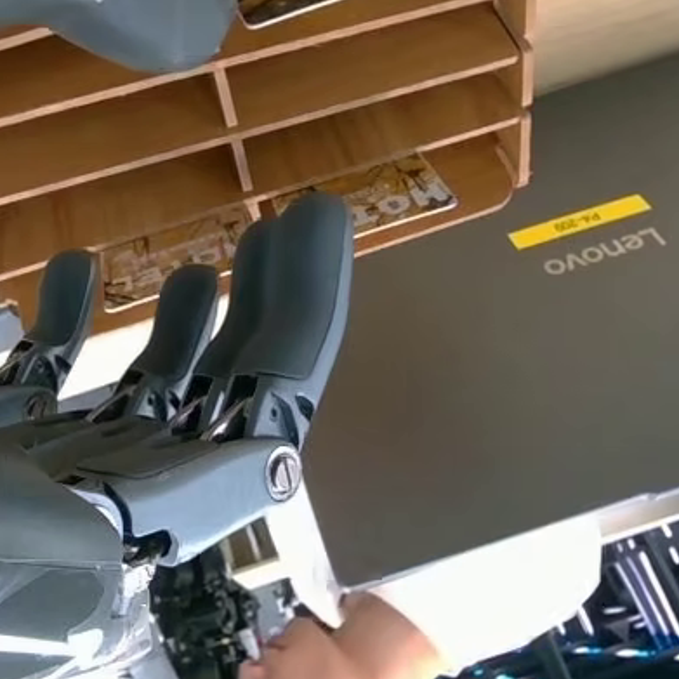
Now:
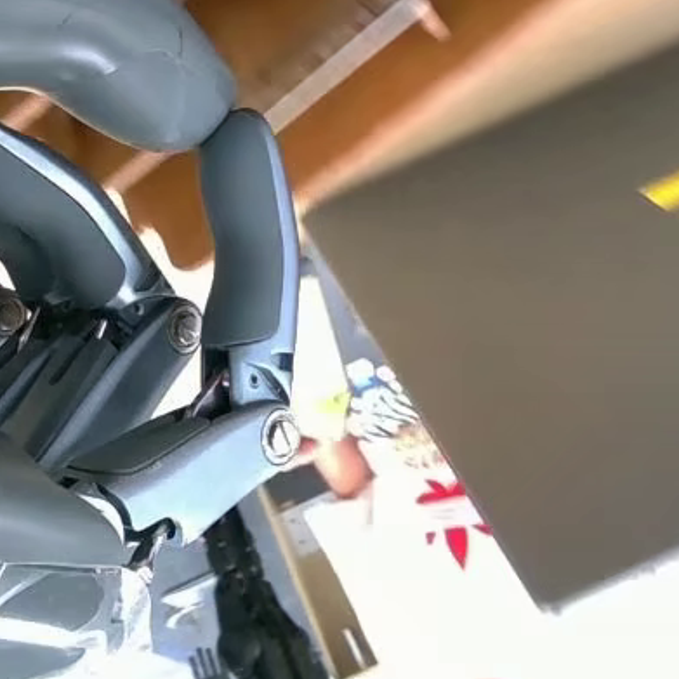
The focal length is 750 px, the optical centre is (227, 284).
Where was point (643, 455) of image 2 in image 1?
[448, 473]
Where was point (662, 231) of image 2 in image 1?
[515, 274]
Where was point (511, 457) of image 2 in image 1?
[348, 460]
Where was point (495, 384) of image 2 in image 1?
[350, 394]
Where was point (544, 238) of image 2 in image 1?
[419, 264]
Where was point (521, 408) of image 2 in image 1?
[366, 419]
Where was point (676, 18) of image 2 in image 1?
[577, 64]
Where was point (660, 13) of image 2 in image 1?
[563, 59]
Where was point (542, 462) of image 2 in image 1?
[371, 468]
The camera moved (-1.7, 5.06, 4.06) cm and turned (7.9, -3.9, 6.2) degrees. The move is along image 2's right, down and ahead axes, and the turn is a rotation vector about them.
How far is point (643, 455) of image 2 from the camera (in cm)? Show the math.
Same point in image 1: (448, 473)
Lens distortion: small
Corrected for the turn = (448, 473) rotated by (-7.9, 3.9, -6.2) degrees = (542, 564)
Disparity in y = 564 - 455 = 109 px
Pixels from centre = 564 - 284 = 280 px
Depth = (focal length · move down - pixels from centre · move ahead) / disparity = (750 · 5.06 - 280 · 4.06) / 109 = (3795 - 1136.8) / 109 = 2658.2 / 109 = 24.4 cm
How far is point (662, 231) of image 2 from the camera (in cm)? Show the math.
Same point in image 1: (515, 274)
Lens distortion: small
Corrected for the turn = (515, 274) rotated by (-7.9, 3.9, -6.2) degrees = (580, 344)
Disparity in y = 344 - 231 = 113 px
Pixels from centre = 344 - 284 = 60 px
Depth = (focal length · move down - pixels from centre · move ahead) / disparity = (750 · 5.06 - 60 · 4.06) / 113 = (3795 - 243.6) / 113 = 3551.4 / 113 = 31.4 cm
